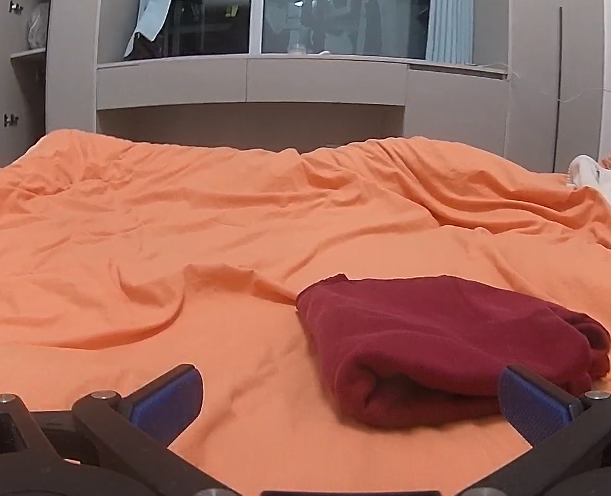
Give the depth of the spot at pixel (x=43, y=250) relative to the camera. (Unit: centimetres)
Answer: About 68.7 centimetres
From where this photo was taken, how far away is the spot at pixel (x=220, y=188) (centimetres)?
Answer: About 106.4 centimetres
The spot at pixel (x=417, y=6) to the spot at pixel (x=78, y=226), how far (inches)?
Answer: About 99.7 inches
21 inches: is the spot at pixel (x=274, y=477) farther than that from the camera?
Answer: Nope
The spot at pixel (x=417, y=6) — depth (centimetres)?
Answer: About 256.0 centimetres
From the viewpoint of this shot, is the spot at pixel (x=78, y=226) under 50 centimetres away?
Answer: Nope
